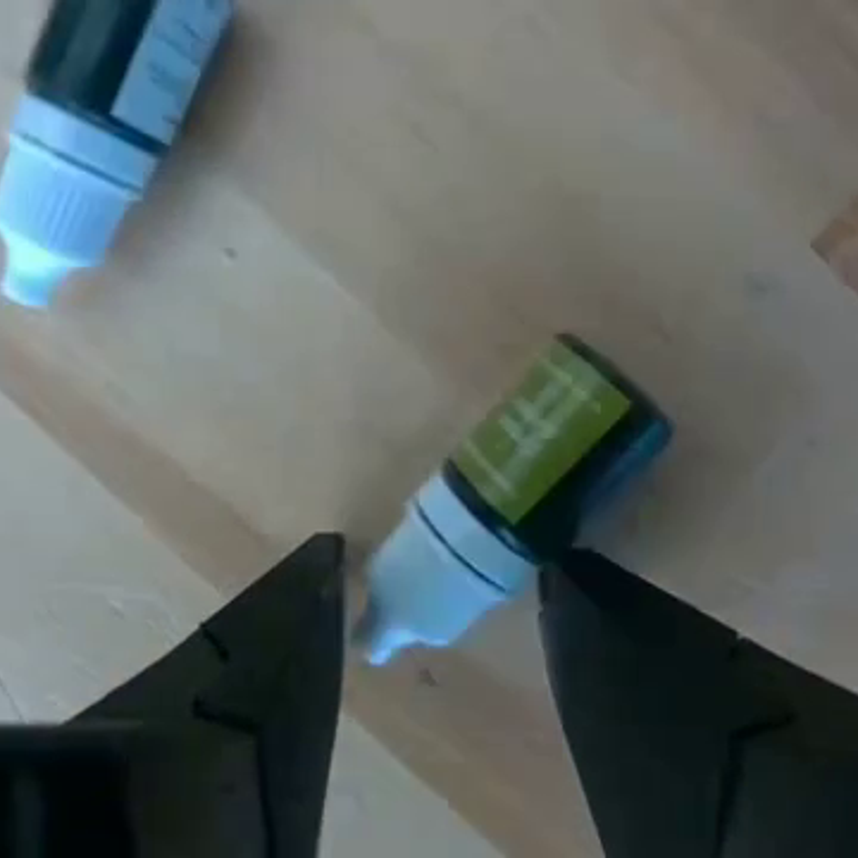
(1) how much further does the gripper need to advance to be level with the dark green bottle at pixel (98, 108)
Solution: 0.010 meters
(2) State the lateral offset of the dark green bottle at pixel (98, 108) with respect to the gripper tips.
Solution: left: 0.046 meters
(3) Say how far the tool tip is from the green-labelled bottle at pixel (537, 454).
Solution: 0.025 meters
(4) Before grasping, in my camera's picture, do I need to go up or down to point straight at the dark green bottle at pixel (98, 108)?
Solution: up
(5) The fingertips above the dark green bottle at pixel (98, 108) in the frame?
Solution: no
